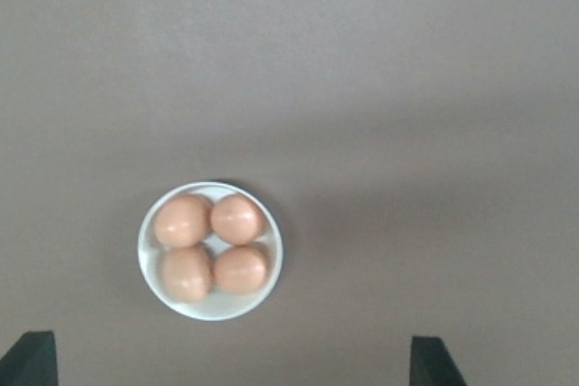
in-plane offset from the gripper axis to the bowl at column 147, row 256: 9.9 cm to the left / 8.8 cm down.
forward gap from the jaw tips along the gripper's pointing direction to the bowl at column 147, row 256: 34.3 cm.
